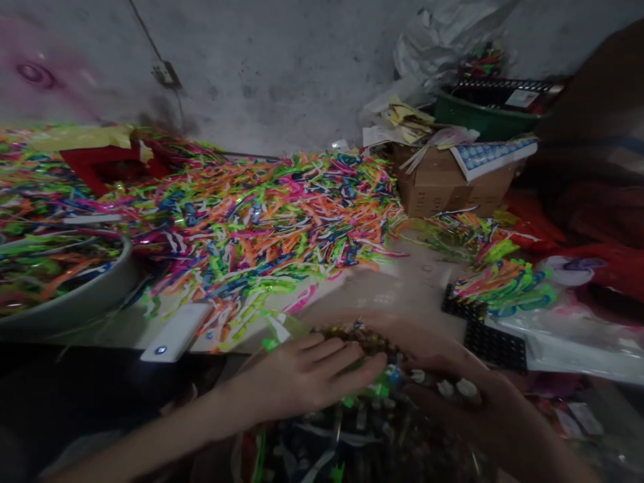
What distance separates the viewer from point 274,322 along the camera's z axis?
229 millimetres

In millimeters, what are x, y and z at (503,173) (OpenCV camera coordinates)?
(608, -304, 653)

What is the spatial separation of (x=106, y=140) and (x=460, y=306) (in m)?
1.333

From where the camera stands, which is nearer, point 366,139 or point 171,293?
point 171,293

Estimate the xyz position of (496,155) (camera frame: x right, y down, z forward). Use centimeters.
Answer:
(53.7, -35.0, 60.2)

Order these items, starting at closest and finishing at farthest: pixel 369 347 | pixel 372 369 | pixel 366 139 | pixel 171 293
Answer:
pixel 372 369
pixel 369 347
pixel 171 293
pixel 366 139

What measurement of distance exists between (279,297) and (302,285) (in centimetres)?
7.3

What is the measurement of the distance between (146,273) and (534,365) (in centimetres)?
100.9

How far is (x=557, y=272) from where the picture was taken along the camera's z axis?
0.392 metres

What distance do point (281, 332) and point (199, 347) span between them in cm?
37.4

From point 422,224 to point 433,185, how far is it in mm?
204

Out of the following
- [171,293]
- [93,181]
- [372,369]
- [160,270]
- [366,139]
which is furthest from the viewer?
[93,181]

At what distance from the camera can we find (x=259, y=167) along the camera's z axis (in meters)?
0.843

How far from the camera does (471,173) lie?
0.648 m

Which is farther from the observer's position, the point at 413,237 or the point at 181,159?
the point at 181,159

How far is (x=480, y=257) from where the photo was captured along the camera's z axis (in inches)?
25.12

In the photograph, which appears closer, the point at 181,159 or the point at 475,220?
the point at 475,220

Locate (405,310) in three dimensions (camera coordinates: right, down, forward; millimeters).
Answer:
(208, 227, 502)

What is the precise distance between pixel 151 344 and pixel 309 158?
83.6 centimetres

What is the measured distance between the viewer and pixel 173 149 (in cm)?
113.2

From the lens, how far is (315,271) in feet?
2.048

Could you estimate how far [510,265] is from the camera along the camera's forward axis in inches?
15.96

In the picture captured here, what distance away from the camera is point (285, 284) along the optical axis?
598 mm
